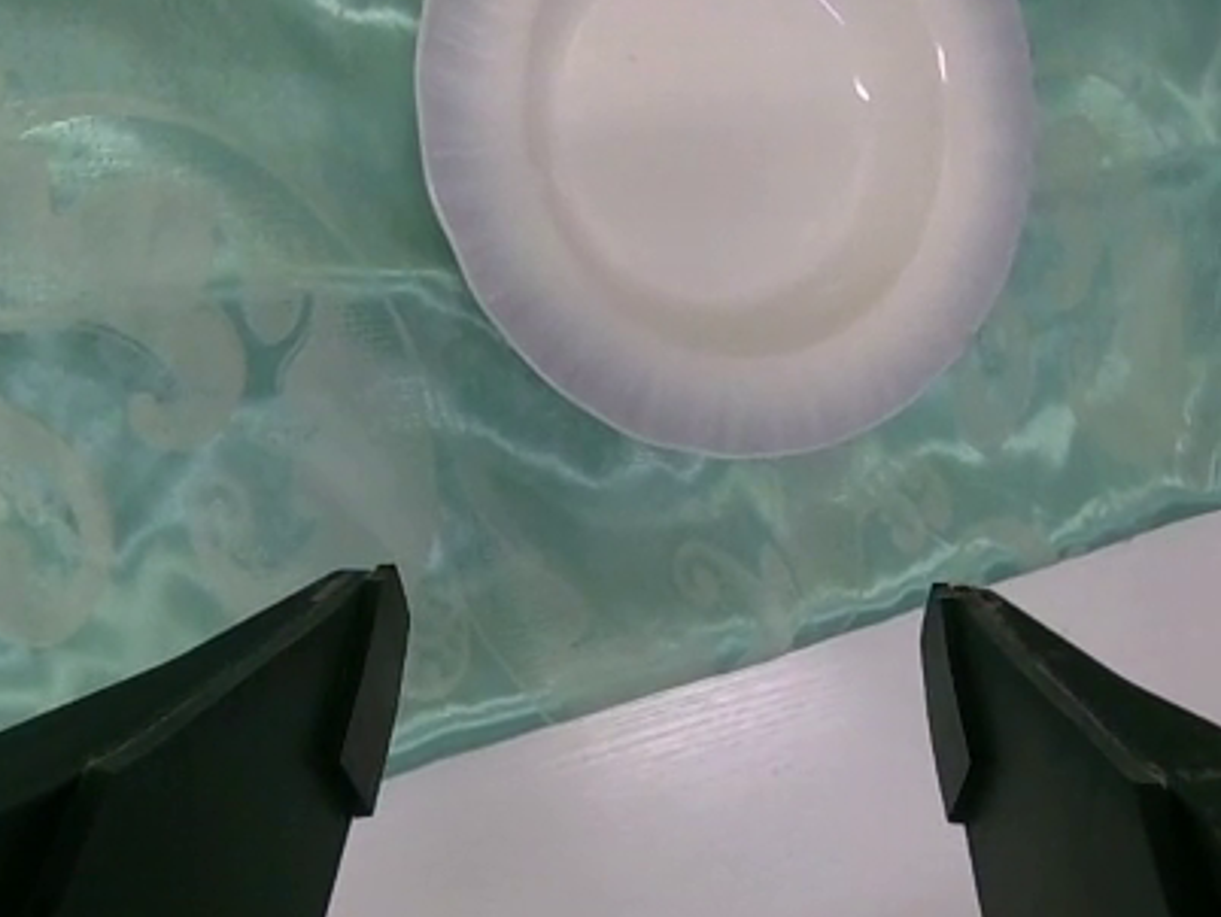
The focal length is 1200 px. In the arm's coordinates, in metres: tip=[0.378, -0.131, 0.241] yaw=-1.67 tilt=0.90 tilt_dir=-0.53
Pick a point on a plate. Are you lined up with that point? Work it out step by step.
Plate: at (721, 65)
Going straight down, the gripper lands at: (334, 464)
Gap right in the image ~ 0.122 m
Gap up in the image ~ 0.125 m
Image right, in the arm's axes = (cos(yaw), sin(yaw)) = (cos(-1.67), sin(-1.67)) = (-0.099, -0.995)
Image up, in the arm's axes = (-sin(yaw), cos(yaw)) = (0.995, -0.099)
Move = gap right * image right + gap up * image up = 0.122 * (-0.099, -0.995) + 0.125 * (0.995, -0.099) = (0.112, -0.134) m
New position = tip + move = (0.378, -0.131) + (0.112, -0.134) = (0.490, -0.265) m
Length of the move = sqrt(0.112**2 + (-0.134)**2) = 0.175 m
Lined up (within 0.02 m)? 0.175 >= 0.02, so no
